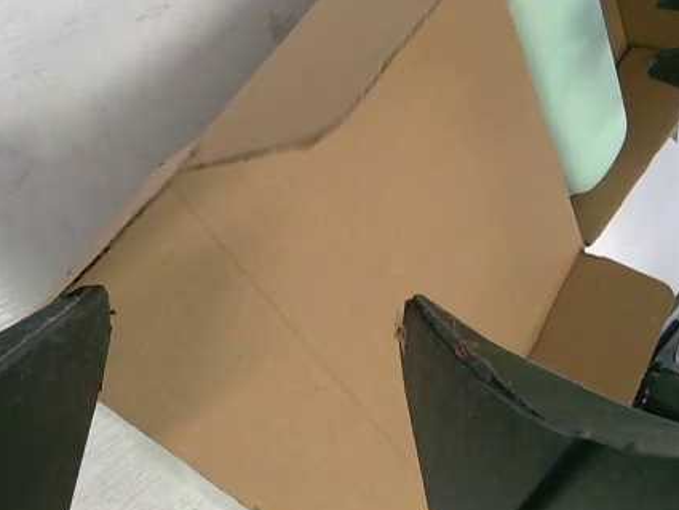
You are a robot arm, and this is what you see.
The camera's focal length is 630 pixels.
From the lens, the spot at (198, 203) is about 8 inches away.
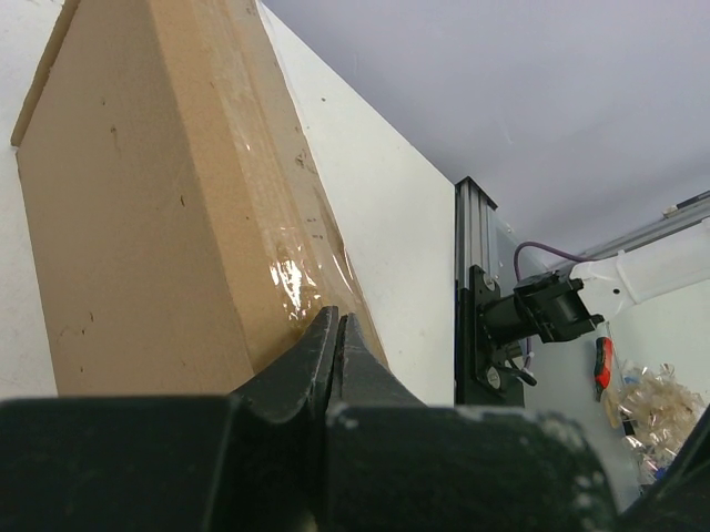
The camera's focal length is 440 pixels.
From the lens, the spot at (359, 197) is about 21 inches away.
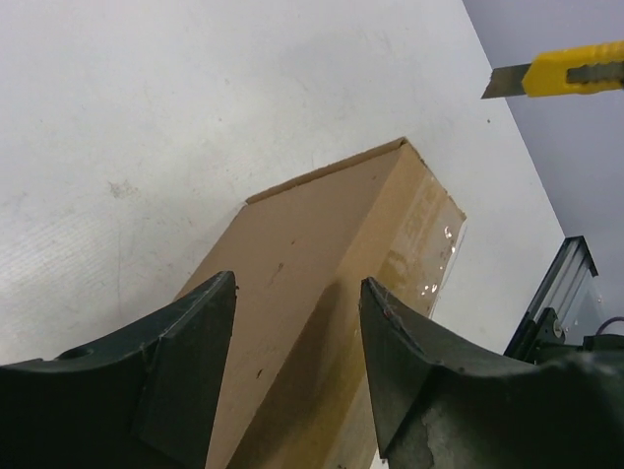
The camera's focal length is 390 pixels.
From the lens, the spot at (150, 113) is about 12 inches away.
